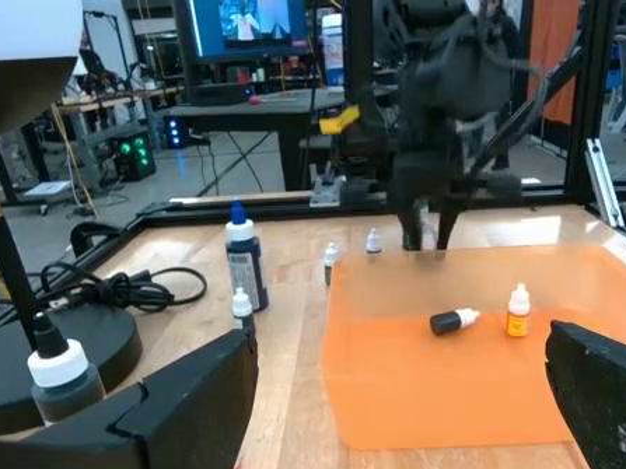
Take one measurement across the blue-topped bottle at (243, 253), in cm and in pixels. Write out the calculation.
Actual size ≈ 10.8 cm
Opposite edges: (236, 200), (251, 303)
Size in the image = √((251 − 236)² + (303 − 200)²) = 104 px
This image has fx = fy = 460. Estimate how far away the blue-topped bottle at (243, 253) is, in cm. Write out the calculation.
Distance = focal length × actual size ÷ size in the image = 460 × 10.8 ÷ 104 = 47.8 cm
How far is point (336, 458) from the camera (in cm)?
29.2
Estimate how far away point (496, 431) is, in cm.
28.7
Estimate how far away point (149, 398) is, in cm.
6.9
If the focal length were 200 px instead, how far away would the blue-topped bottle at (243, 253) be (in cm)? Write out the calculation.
Distance = focal length × actual size ÷ size in the image = 200 × 10.8 ÷ 104 = 20.8 cm
